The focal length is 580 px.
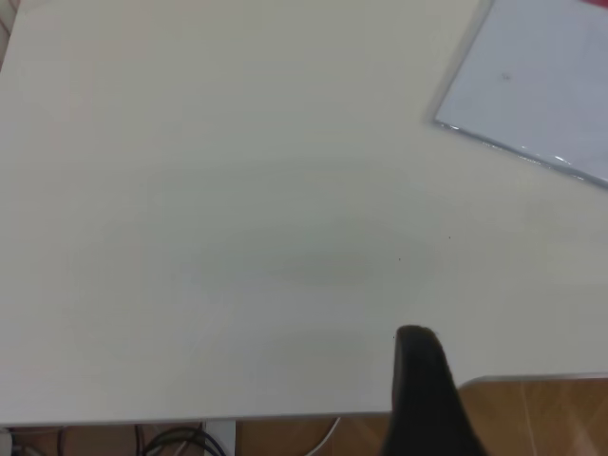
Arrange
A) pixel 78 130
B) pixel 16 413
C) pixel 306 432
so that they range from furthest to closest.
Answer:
pixel 306 432 → pixel 78 130 → pixel 16 413

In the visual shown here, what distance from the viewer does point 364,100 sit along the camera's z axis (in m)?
0.578

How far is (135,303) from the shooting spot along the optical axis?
19.14 inches

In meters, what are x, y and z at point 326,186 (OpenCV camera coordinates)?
(0.015, -0.045, 0.535)

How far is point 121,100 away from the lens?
0.580 m

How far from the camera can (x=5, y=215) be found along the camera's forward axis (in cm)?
52.3

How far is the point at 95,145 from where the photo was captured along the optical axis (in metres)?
0.556

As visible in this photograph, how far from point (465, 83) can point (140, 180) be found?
33.1 centimetres

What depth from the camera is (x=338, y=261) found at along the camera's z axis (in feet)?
1.648

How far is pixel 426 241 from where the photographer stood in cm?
51.0

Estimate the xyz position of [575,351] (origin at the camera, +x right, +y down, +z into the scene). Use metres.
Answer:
(0.211, 0.093, 0.468)

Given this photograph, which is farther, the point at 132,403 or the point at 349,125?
the point at 349,125

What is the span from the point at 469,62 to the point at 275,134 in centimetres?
21.2

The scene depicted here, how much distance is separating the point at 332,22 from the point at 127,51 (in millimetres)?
216

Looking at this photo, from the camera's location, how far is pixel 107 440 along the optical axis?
1269mm

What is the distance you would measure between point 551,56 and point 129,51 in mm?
430

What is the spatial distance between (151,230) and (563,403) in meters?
1.209

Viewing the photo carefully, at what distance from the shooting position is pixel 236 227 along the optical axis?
517mm

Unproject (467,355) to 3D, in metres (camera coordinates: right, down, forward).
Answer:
(0.126, 0.097, 0.467)

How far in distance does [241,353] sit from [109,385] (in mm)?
104

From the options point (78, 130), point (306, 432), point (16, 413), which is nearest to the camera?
point (16, 413)

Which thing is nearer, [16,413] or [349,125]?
[16,413]
